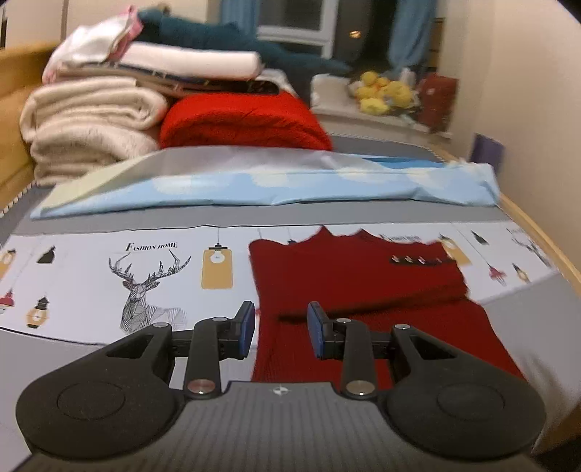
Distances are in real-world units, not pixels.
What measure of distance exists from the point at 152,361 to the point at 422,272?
1.827 feet

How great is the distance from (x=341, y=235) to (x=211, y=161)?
44.2 centimetres

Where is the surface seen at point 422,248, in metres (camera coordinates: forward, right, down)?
(0.586, 0.331, 0.014)

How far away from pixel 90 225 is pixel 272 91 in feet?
2.304

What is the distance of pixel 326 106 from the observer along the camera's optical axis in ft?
4.195

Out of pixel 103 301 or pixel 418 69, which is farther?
pixel 418 69

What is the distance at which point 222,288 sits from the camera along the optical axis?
0.478m

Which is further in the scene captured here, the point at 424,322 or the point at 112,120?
the point at 112,120

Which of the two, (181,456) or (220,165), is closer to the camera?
(181,456)

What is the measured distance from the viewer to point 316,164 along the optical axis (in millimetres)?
860

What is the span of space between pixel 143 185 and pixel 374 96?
1280 mm

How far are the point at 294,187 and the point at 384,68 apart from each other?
162.1cm

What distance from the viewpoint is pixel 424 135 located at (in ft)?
4.421

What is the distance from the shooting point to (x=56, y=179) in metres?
0.678

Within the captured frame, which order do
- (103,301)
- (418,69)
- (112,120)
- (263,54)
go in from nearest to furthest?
(103,301) < (112,120) < (263,54) < (418,69)

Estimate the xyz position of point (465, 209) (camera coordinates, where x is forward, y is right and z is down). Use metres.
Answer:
(0.825, 0.664, -0.121)

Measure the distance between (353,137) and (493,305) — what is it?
1075mm

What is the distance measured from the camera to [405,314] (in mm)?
439

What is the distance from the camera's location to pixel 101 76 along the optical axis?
0.605 metres

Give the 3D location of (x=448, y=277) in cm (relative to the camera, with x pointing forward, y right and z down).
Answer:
(49.6, 35.0, 7.5)

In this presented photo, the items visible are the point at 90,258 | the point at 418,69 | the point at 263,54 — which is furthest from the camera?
the point at 418,69

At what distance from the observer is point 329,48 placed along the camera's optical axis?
1.686 metres

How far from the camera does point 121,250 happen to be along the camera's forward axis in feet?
1.708
